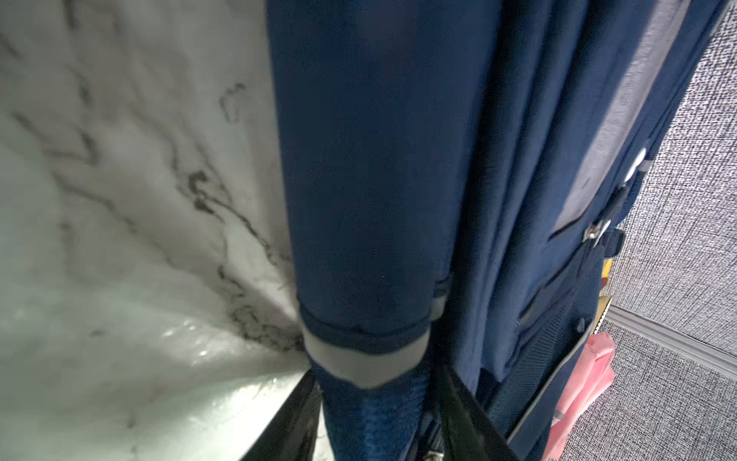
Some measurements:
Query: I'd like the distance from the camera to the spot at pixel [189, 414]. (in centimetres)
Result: The camera is 7.3 cm from the spot at pixel [189, 414].
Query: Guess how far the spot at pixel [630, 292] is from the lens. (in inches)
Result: The spot at pixel [630, 292] sits about 26.6 in away.
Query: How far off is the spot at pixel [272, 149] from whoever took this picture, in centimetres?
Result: The depth is 6.5 cm.
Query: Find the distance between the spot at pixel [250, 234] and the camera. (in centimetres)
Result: Roughly 6.8 cm.
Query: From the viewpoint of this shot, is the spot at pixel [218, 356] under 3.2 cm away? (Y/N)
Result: N
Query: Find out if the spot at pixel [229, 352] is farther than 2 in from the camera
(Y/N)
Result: Y
